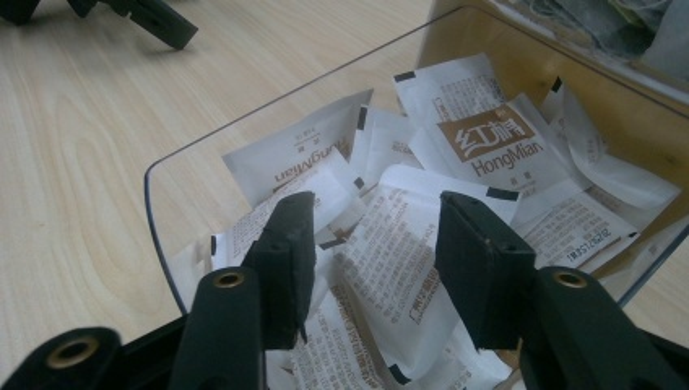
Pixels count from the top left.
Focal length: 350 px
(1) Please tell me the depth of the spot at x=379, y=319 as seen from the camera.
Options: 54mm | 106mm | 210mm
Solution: 106mm
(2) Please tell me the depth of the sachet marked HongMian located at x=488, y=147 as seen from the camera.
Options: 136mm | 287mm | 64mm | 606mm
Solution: 136mm
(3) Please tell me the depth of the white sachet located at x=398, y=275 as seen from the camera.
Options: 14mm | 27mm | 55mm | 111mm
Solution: 111mm
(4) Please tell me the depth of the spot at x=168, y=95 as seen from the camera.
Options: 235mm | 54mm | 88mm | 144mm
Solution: 235mm
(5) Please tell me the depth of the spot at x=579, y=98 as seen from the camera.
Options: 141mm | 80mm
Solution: 141mm
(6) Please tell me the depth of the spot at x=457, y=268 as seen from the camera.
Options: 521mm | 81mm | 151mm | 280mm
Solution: 81mm
